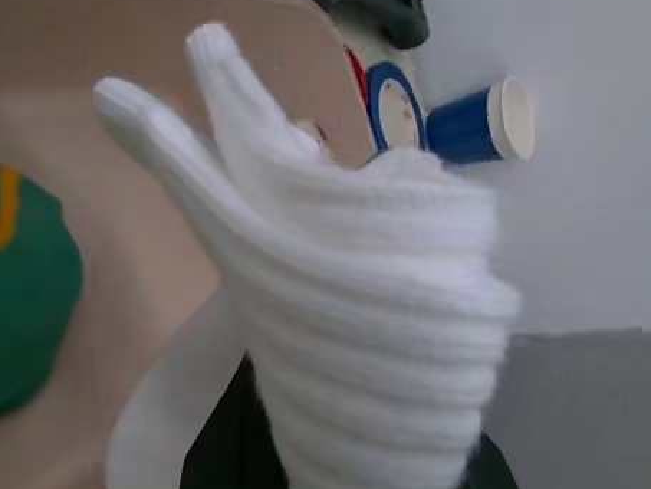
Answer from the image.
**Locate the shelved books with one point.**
I'd need a view that shows the shelved books, and this one doesn't.

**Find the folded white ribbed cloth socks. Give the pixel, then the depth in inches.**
(354, 337), 2.1 in

